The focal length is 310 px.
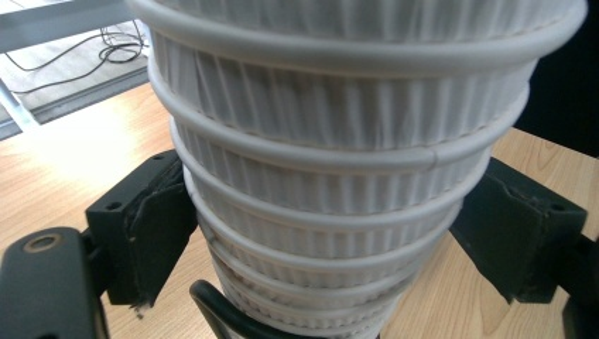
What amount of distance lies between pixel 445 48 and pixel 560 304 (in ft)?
0.990

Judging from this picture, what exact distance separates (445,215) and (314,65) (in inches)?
1.78

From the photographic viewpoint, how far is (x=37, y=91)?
60.89 inches

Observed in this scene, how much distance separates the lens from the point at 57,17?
1355 mm

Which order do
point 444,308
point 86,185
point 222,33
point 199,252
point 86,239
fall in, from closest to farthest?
point 222,33 → point 86,239 → point 444,308 → point 199,252 → point 86,185

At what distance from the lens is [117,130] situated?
371mm

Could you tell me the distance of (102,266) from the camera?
6.8 centimetres

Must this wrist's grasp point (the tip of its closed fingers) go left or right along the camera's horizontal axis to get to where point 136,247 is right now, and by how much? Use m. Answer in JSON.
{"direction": "left", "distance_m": 0.047}

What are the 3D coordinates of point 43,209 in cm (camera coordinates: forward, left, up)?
(28.4, 23.9, -3.7)

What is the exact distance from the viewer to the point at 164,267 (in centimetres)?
7.9

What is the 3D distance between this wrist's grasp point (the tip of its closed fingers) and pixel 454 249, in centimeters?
21.2

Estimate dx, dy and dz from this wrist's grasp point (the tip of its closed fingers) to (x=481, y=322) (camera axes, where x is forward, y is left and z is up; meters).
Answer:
(0.113, -0.126, -0.107)

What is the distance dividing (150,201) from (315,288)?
0.044 metres

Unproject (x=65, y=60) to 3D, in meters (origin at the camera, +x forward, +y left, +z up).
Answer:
(1.758, 1.352, 0.635)

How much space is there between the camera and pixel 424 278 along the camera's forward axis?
0.249 meters

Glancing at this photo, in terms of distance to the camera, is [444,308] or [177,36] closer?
[177,36]

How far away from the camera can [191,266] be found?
9.83 inches

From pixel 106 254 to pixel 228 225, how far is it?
31 millimetres

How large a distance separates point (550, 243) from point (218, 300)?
8.7 centimetres

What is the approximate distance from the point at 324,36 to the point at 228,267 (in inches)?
2.38

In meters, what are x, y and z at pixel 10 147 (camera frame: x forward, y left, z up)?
(0.342, 0.324, 0.025)

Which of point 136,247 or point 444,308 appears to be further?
point 444,308

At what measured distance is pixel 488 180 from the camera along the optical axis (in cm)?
7.8

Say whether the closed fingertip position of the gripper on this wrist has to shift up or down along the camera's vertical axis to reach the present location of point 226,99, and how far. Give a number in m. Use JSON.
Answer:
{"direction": "up", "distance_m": 0.017}

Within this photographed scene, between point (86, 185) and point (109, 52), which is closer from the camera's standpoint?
point (86, 185)

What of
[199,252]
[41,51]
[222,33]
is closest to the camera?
[222,33]

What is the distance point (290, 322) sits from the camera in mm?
80
